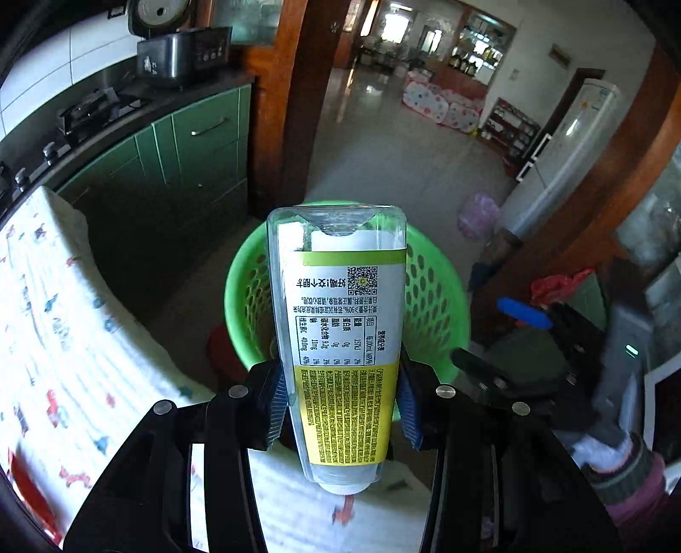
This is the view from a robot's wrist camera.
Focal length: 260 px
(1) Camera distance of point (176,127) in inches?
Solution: 21.3 inches
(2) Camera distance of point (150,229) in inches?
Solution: 26.1 inches
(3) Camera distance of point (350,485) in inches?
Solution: 4.3 inches
